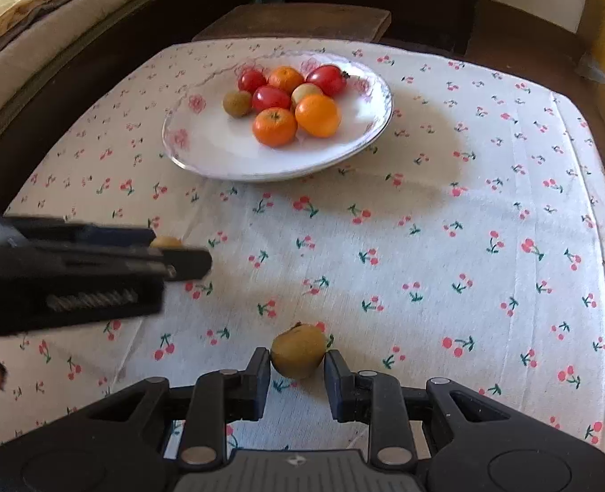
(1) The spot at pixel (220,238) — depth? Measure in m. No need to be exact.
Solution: 0.22 m.
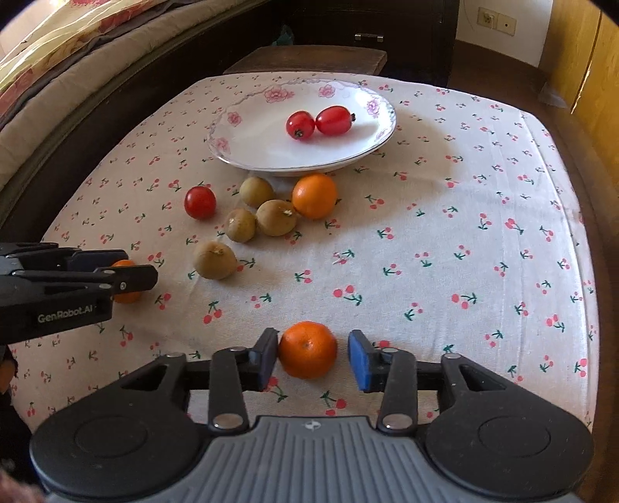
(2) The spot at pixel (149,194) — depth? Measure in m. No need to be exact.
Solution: 0.26 m.
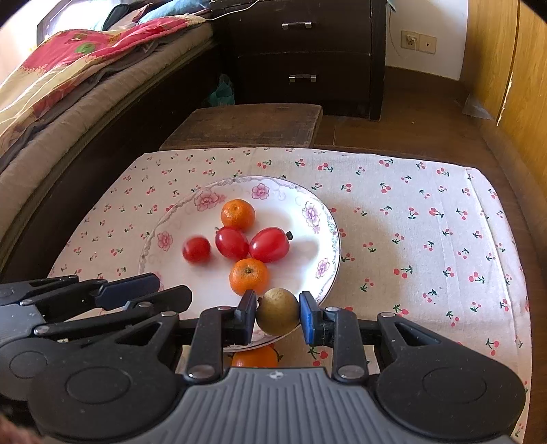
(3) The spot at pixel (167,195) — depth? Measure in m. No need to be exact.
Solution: 0.33 m.
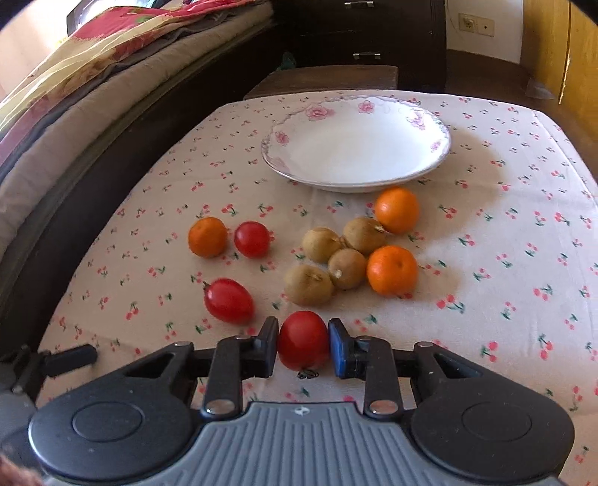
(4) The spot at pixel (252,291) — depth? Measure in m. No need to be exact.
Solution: 0.20 m.
